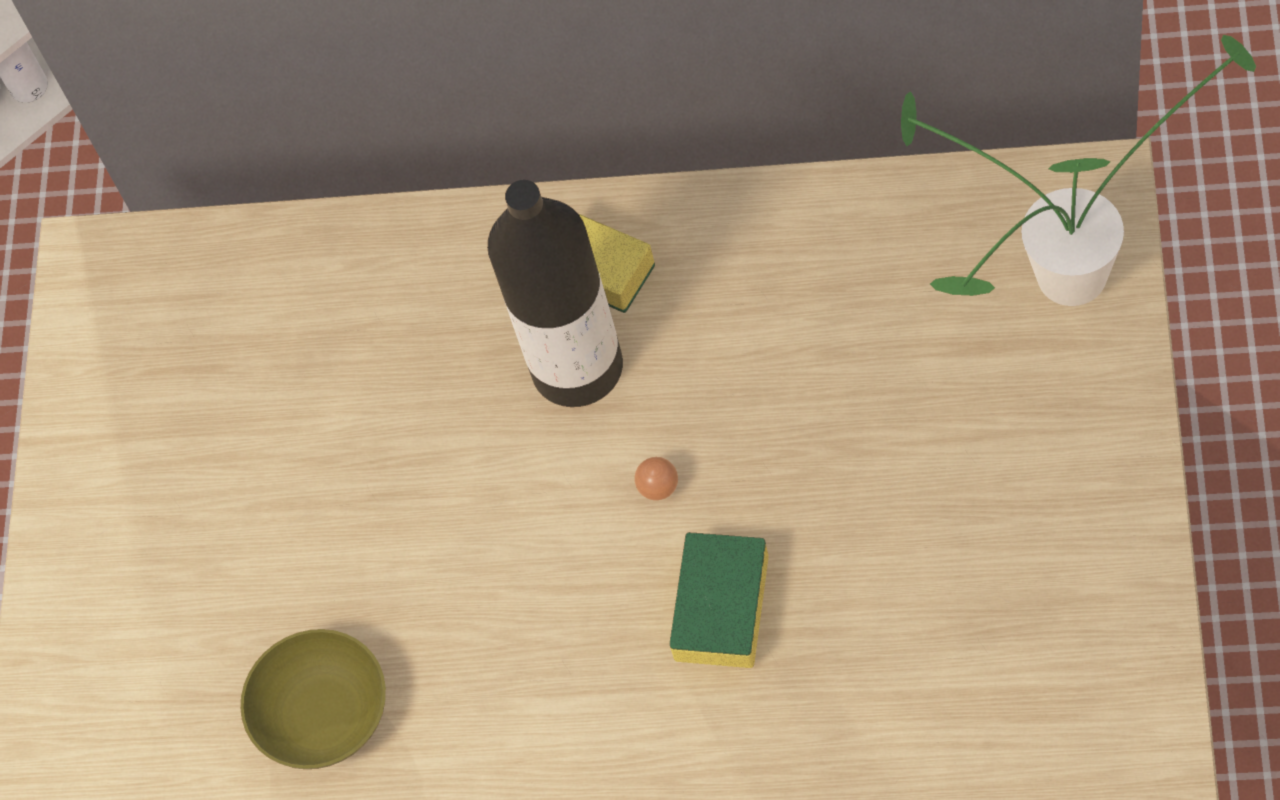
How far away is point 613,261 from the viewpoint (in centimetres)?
266.8

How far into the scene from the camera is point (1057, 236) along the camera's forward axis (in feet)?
8.435

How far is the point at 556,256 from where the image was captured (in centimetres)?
243.1

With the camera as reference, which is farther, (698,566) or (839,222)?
(839,222)

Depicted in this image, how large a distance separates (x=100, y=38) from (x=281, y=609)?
65.5cm

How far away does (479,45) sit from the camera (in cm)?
287.9

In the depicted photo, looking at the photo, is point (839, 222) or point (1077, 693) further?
point (839, 222)

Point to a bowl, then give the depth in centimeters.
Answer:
(313, 699), 254.4 centimeters

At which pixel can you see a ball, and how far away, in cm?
(656, 478), 256.2 cm

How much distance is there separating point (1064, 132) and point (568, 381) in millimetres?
725

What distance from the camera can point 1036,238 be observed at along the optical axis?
2.573 m

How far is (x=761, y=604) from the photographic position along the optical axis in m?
2.526

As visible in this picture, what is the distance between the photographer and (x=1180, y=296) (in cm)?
350.8

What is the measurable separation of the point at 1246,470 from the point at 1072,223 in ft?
3.063

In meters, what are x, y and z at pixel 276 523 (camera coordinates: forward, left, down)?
(2.633, 0.337, 0.114)

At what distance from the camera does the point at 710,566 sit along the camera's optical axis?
8.259ft

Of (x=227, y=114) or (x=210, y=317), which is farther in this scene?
(x=227, y=114)

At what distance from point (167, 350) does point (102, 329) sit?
7.2 centimetres

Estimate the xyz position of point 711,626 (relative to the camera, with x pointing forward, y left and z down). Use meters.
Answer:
(2.491, -0.063, 0.199)
